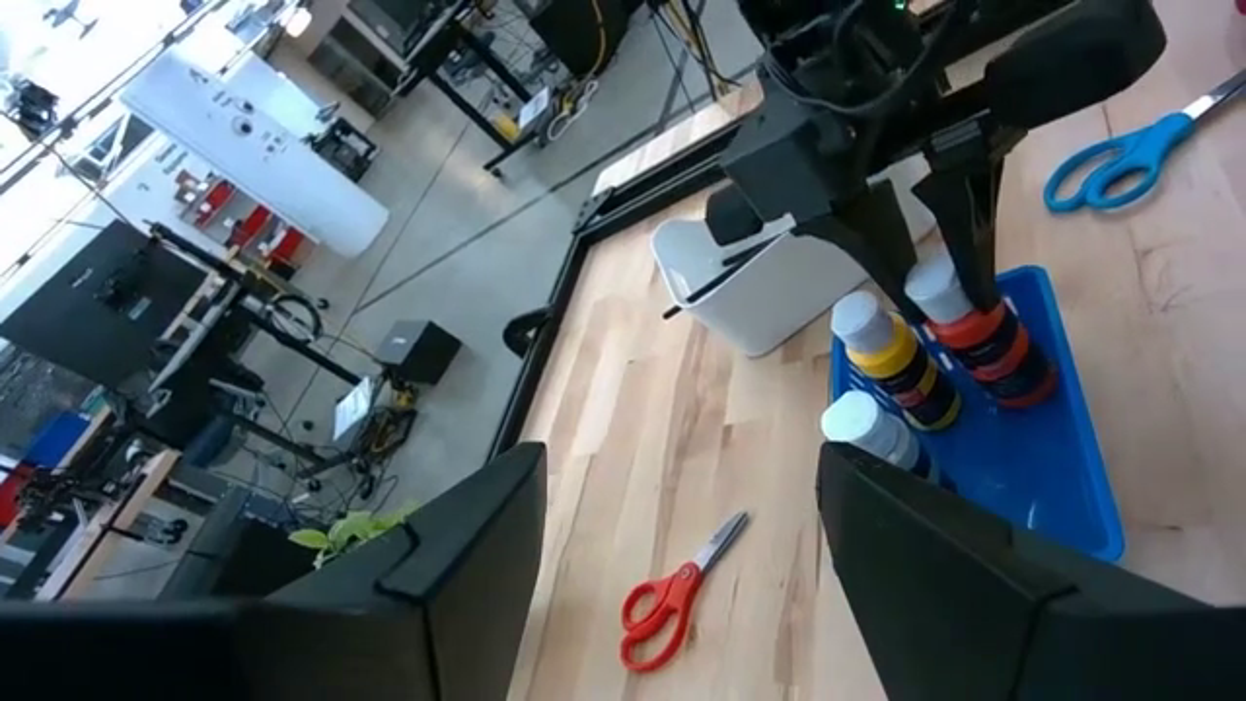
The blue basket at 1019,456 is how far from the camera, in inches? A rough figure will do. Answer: 13 inches
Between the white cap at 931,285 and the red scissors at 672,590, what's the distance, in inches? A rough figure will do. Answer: 10 inches
